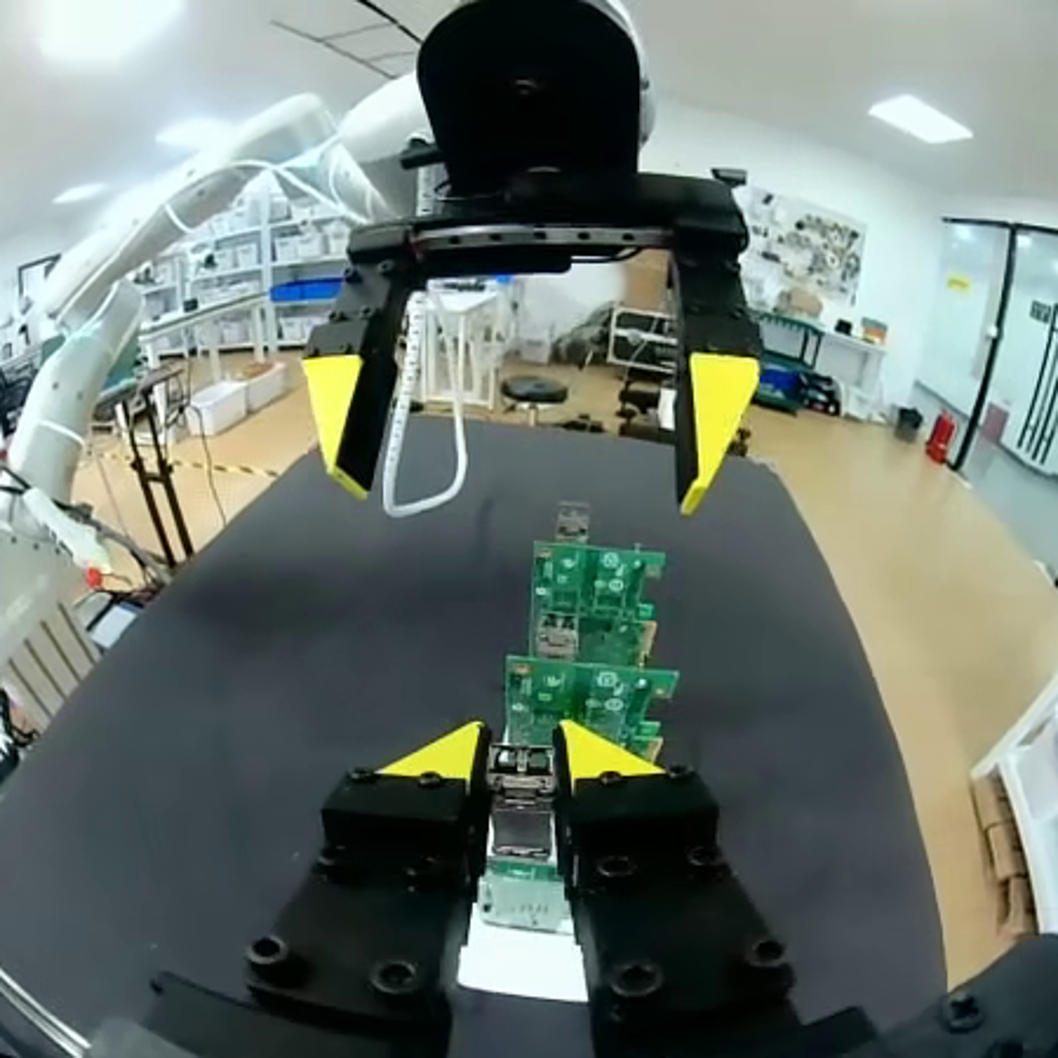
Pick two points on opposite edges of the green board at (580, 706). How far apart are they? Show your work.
Physical size ≈ 5.7 cm
Edges: (507, 700), (645, 713)
Apparent size = √((645 − 507)² + (713 − 700)²) = 139 px
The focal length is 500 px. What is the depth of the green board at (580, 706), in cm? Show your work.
Distance from the camera = focal length × physical size ÷ apparent size = 500 × 5.7 ÷ 139 = 20.5 cm
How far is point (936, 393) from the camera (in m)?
3.456
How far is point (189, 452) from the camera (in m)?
2.379
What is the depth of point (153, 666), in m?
0.314
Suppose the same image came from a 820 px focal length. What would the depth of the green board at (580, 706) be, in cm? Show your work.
Distance from the camera = focal length × physical size ÷ apparent size = 820 × 5.7 ÷ 139 = 33.6 cm
